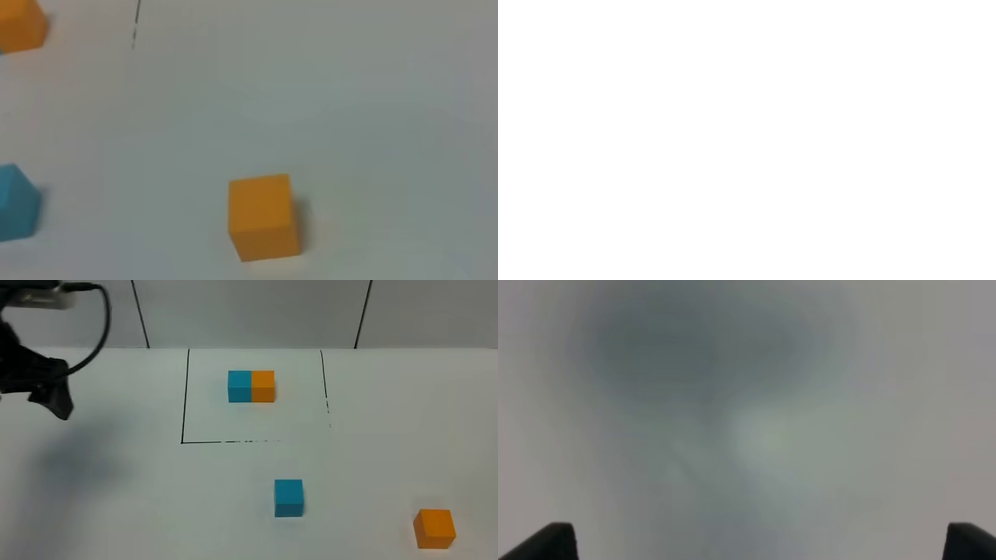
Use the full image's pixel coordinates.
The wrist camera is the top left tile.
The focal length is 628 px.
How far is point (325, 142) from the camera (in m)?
0.41
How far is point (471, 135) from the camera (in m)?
0.39
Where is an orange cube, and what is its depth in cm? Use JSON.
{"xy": [264, 217], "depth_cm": 33.2}
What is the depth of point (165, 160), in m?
0.41
